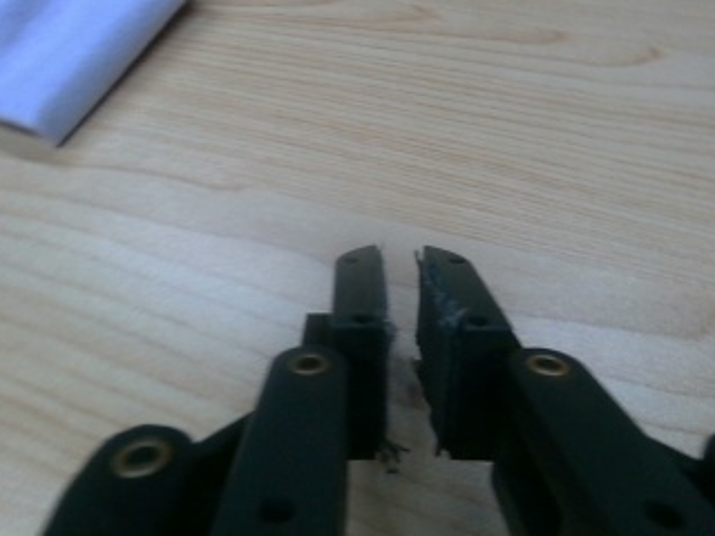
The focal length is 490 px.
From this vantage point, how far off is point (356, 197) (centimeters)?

14.0

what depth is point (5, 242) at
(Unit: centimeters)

13.1

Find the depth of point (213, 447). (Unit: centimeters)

6.3

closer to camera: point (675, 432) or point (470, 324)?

point (470, 324)

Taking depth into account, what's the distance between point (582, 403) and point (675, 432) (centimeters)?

6.7

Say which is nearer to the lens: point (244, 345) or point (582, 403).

point (582, 403)

